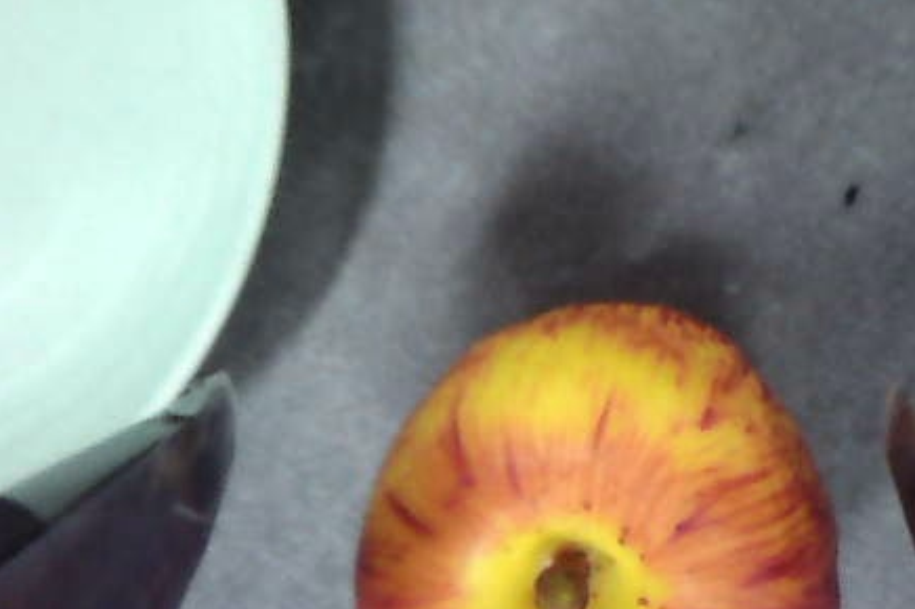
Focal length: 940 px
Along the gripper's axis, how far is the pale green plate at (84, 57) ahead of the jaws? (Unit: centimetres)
Estimated 7.1 cm.
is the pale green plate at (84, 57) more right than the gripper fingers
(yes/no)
no
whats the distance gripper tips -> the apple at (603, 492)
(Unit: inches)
The apple at (603, 492) is 0.6 in away.
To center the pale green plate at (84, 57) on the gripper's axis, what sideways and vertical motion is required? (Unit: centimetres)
You'd move 9.4 cm left and 3.6 cm up.
